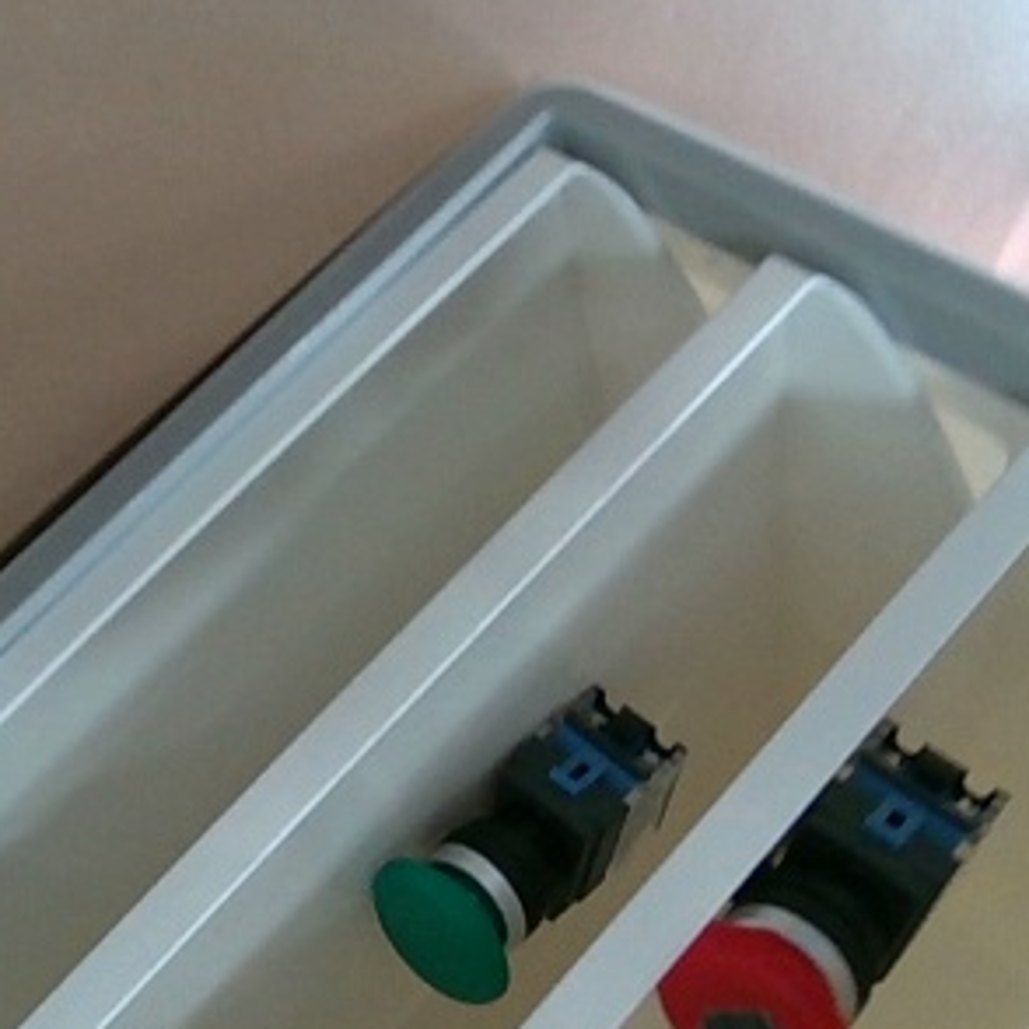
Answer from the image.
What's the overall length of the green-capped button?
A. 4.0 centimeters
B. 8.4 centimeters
A
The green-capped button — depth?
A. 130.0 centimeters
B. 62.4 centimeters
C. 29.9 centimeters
C
